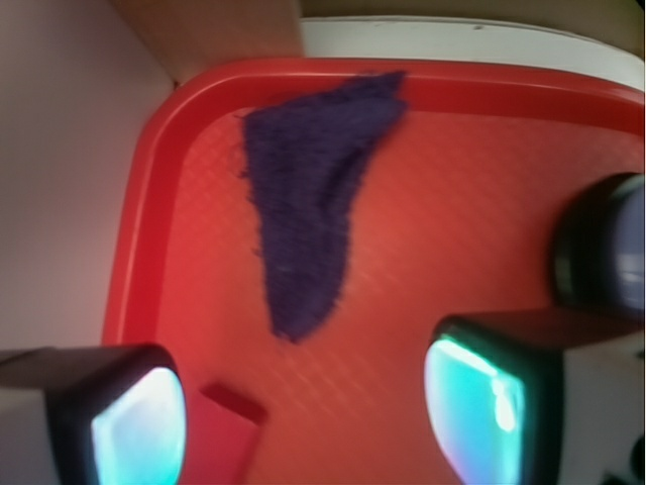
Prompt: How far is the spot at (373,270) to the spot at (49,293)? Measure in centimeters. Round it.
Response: 15 centimeters.

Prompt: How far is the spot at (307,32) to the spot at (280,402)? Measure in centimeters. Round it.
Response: 19 centimeters.

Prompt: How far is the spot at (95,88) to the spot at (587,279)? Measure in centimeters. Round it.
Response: 22 centimeters.

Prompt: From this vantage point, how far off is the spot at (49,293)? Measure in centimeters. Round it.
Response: 14 centimeters.

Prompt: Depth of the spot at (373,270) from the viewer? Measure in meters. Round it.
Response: 0.15 meters.

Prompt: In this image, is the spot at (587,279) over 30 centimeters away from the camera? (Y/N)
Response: N.

